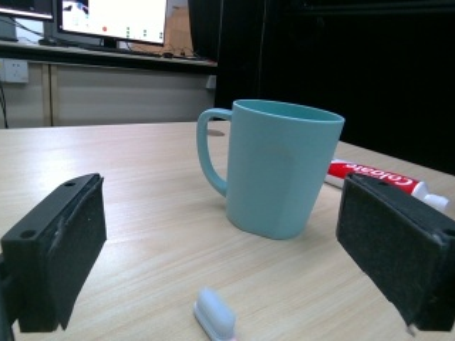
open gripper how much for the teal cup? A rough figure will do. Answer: 4 inches
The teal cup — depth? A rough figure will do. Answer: 8 inches
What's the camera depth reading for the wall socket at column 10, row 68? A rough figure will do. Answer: 49 inches
